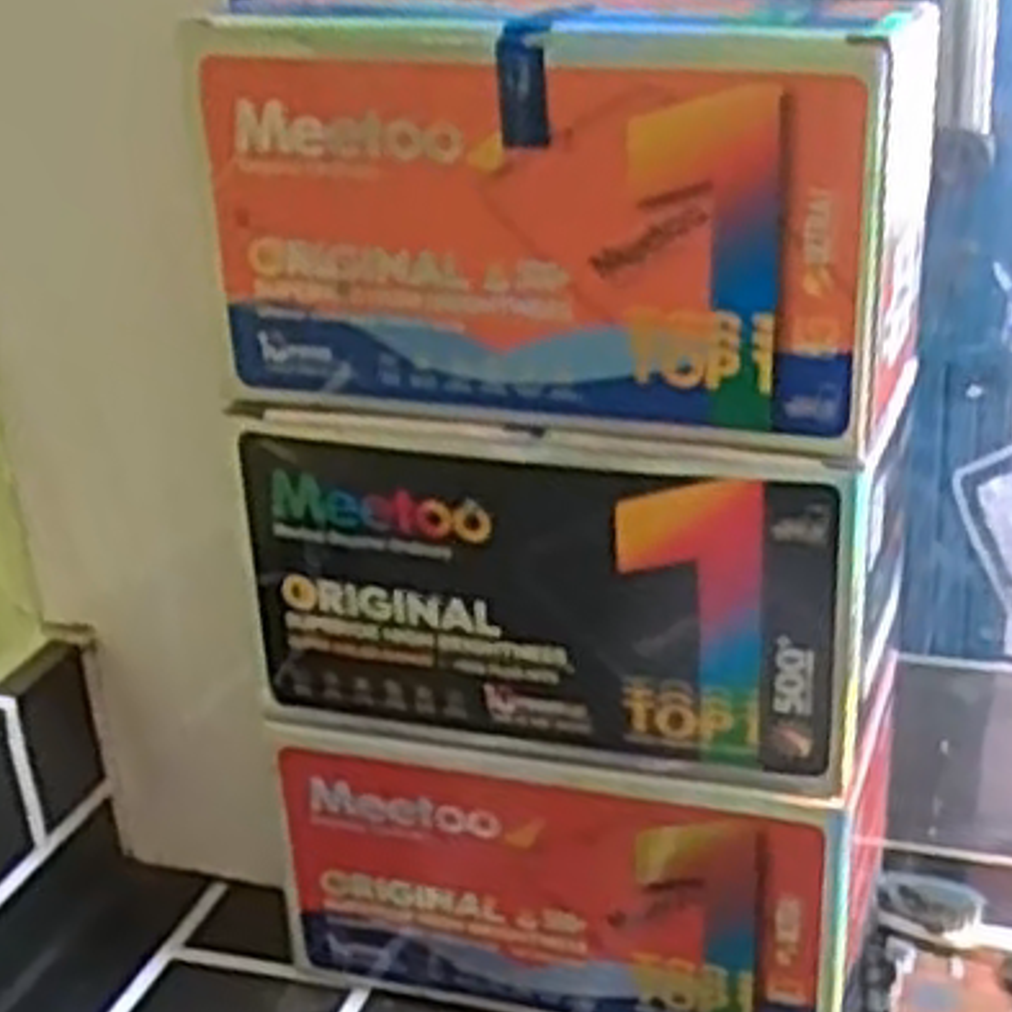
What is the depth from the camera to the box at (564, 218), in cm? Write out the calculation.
Opposite edges: (208, 194), (924, 218)
Actual size parallel to the image plane ~ 18.9 cm
Apparent size = sqrt((924 - 208)**2 + (218 - 194)**2) = 716 px
Focal length ~ 1590 px
Depth = focal length * actual size / apparent size = 1590 * 18.9 / 716 = 42.0 cm
